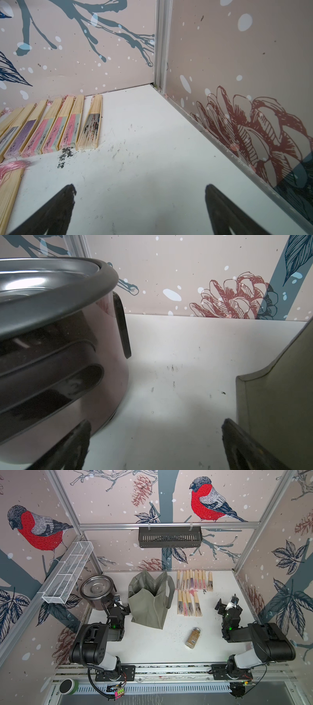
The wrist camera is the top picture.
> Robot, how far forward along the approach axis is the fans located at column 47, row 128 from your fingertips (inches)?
Along the tool axis, the fans located at column 47, row 128 sits beyond the tool tip by 7.7 in.
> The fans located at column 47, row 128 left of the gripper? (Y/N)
Y
